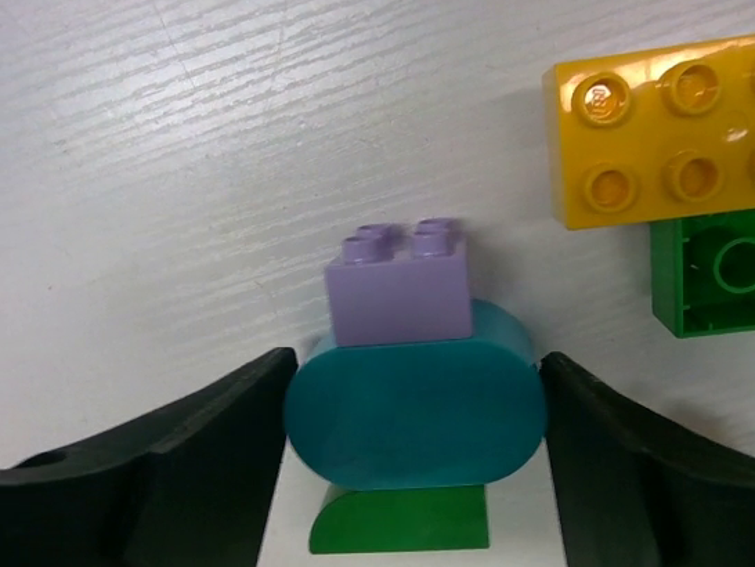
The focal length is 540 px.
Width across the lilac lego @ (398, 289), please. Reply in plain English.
The span of the lilac lego @ (398, 289) from edge to edge is 3.1 cm.

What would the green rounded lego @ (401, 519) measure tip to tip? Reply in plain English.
The longest visible dimension of the green rounded lego @ (401, 519) is 4.4 cm.

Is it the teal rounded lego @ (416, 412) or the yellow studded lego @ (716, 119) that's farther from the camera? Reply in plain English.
In terms of distance to the camera, between the teal rounded lego @ (416, 412) and the yellow studded lego @ (716, 119) the larger belongs to the teal rounded lego.

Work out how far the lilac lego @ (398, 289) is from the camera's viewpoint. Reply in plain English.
From the lens, the lilac lego @ (398, 289) is about 11.7 cm away.

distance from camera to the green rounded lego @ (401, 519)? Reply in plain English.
The green rounded lego @ (401, 519) has a depth from the camera of 13.5 cm.

